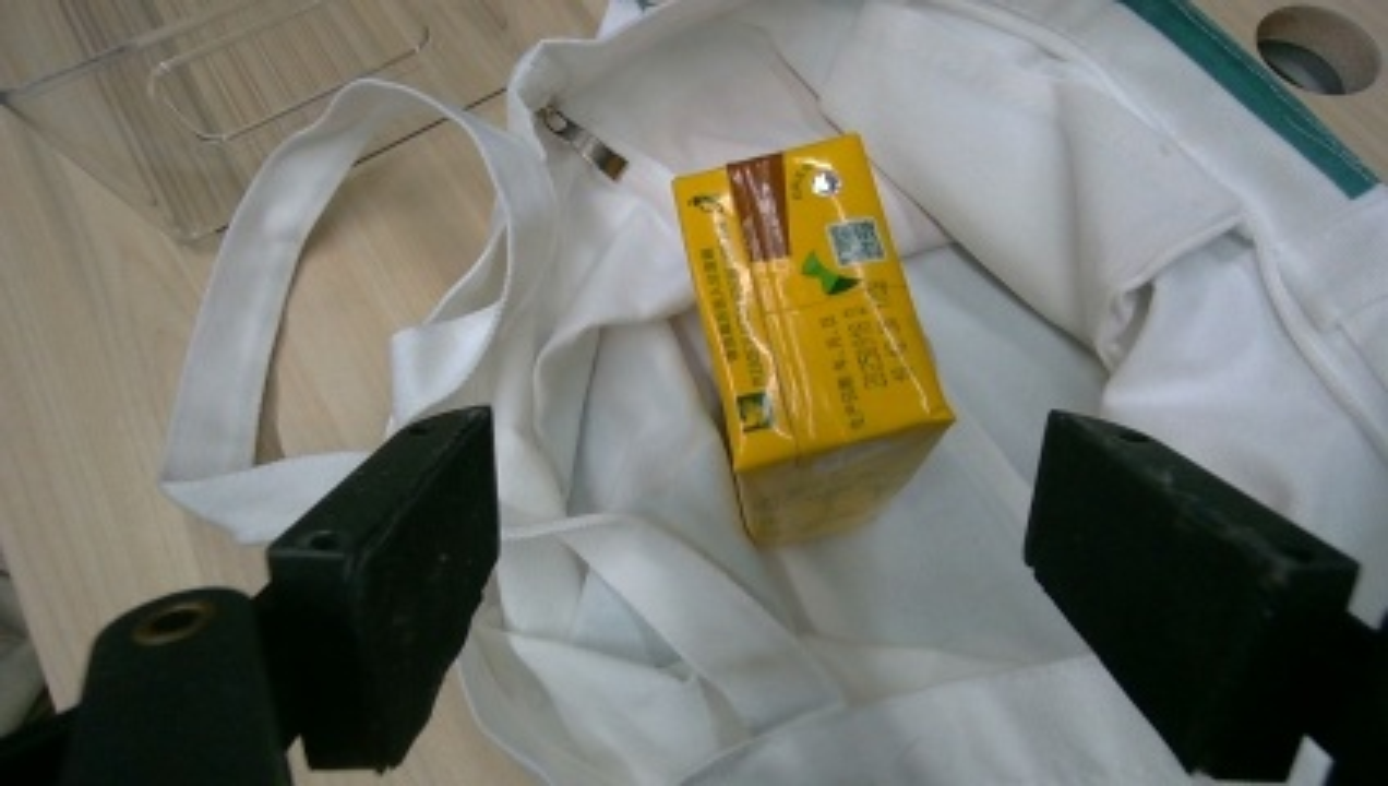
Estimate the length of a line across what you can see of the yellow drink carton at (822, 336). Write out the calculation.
True span ≈ 3.8 cm
Edge pixels: (714, 364), (914, 313)
Apparent span = sqrt((914 - 714)^2 + (364 - 313)^2) = 206 px
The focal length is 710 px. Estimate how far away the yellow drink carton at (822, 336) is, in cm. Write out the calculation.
Depth = focal length * true span / apparent span = 710 * 3.8 / 206 = 13.1 cm
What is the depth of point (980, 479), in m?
0.231
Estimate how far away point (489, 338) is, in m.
0.195
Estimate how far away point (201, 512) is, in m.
0.189
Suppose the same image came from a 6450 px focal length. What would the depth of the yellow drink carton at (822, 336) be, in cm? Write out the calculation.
Depth = focal length * true span / apparent span = 6450 * 3.8 / 206 = 119.0 cm
